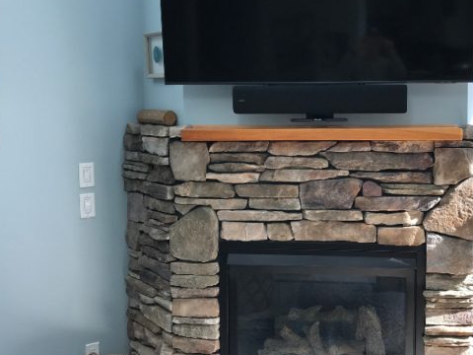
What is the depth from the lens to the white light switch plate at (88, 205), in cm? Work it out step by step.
Edge pixels: (86, 192), (87, 218)
Physical size across the line of sight ≈ 10.4 cm
Size in the image = √((87 − 86)² + (218 − 192)²) = 26 px
Focal length ≈ 610 px
Distance from the camera = focal length × physical size / size in the image = 610 × 10.4 / 26 = 244.0 cm
